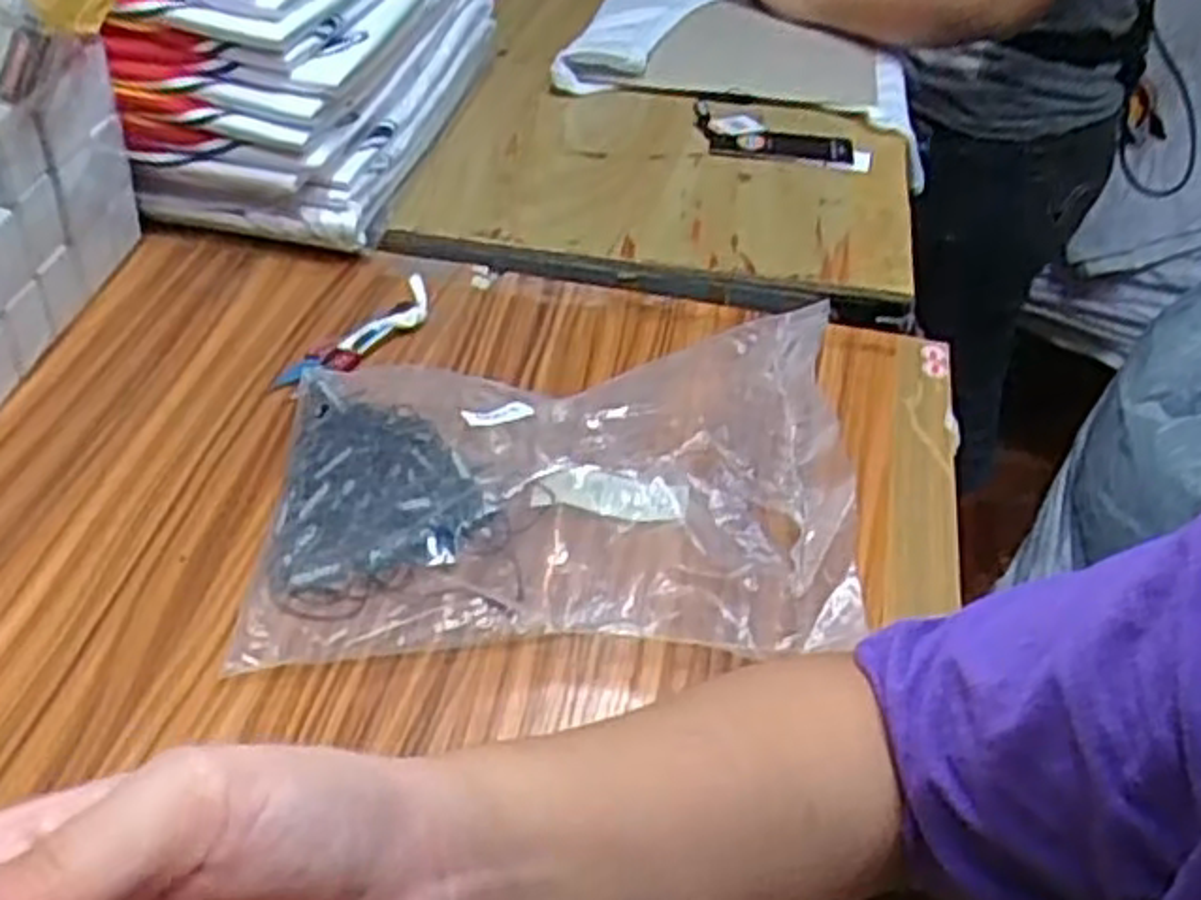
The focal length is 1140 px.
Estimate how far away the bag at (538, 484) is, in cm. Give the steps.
Opposite edges: (269, 528), (854, 483)
Actual span ≈ 28.0 cm
Span in the image = √((854 - 269)² + (528 - 483)²) = 587 px
Distance = focal length × actual span / span in the image = 1140 × 28.0 / 587 = 54.4 cm
